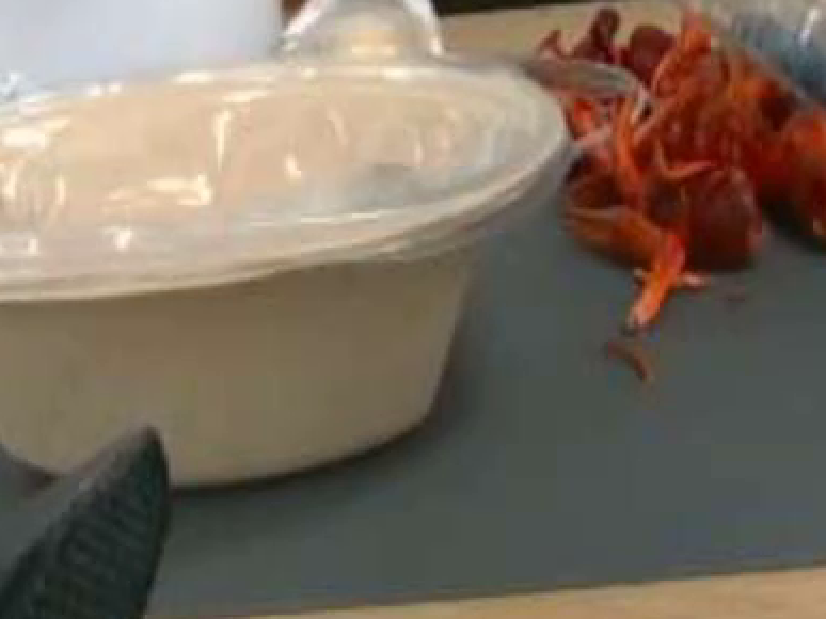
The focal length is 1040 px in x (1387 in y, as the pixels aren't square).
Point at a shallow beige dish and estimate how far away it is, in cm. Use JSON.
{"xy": [225, 257], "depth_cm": 23.3}
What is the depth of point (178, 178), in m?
0.358
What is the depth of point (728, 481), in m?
0.281
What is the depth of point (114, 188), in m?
0.351
